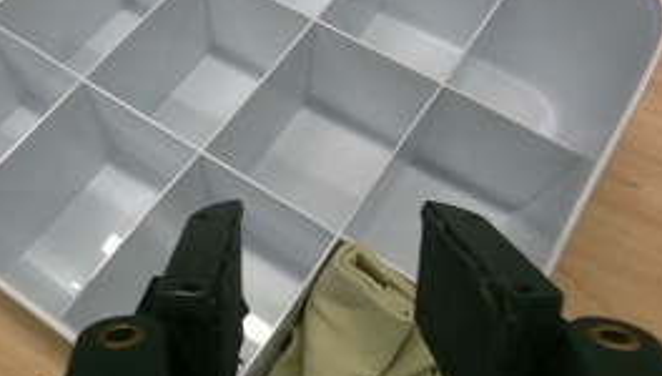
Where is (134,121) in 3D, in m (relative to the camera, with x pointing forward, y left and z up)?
(0.217, 0.080, 0.027)

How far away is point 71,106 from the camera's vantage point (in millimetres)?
216

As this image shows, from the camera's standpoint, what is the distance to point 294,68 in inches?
9.67

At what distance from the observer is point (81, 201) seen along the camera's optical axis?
0.249 meters

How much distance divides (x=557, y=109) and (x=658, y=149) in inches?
2.07

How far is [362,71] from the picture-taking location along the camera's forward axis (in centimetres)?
24.4

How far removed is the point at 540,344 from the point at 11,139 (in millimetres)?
272

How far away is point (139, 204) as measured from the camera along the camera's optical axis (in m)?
0.251

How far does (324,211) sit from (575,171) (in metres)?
0.105

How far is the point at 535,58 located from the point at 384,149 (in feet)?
0.287

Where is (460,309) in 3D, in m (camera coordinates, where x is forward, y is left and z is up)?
(0.088, -0.020, -0.019)

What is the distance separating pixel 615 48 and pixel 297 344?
0.184m

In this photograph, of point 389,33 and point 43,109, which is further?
point 389,33

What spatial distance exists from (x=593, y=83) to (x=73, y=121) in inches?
9.17

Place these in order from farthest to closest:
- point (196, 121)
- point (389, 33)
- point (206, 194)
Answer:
point (389, 33)
point (196, 121)
point (206, 194)

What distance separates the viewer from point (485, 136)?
0.231 metres

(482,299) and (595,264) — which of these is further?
(595,264)

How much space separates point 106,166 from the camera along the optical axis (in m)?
0.258

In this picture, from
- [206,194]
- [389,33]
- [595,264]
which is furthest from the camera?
[389,33]

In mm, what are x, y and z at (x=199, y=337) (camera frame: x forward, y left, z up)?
(74, 18, -21)

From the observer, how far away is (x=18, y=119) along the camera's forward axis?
0.883 ft

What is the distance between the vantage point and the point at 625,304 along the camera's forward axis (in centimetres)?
24.5

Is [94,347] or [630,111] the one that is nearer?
[94,347]
